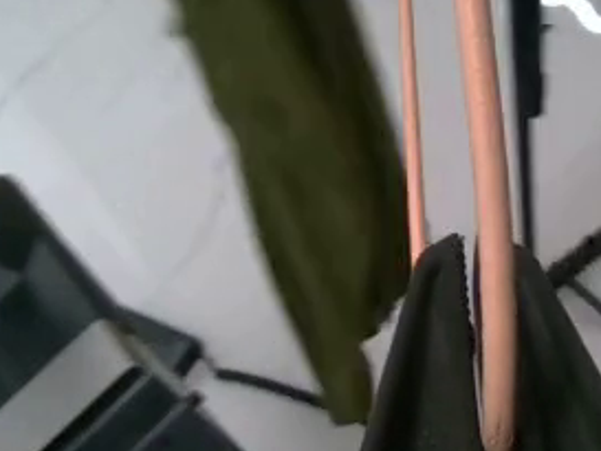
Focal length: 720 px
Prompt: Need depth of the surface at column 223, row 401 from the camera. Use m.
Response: 1.268 m

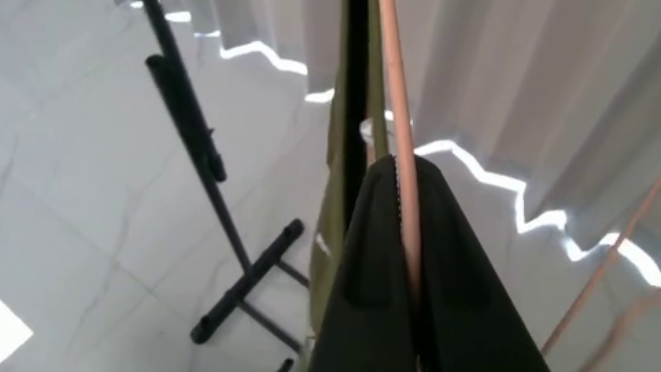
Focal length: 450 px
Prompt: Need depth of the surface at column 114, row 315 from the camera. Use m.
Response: 1.107 m

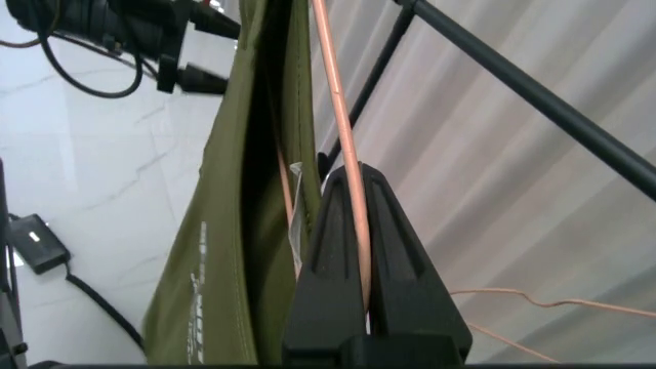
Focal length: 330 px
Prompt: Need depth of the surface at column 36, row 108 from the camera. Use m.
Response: 1.398 m

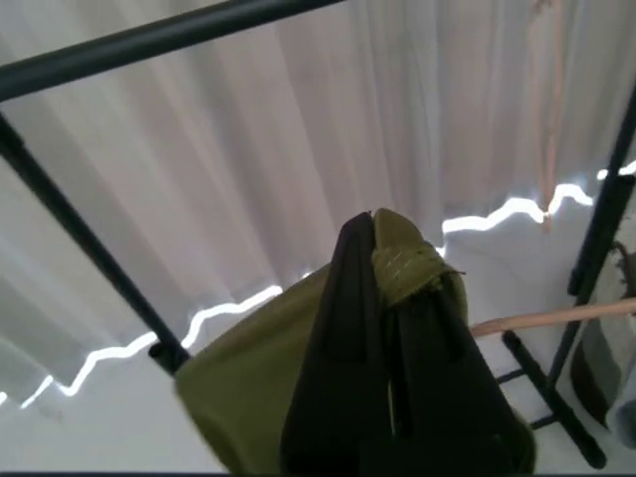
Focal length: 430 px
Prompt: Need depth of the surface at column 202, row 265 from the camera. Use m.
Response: 1.411 m

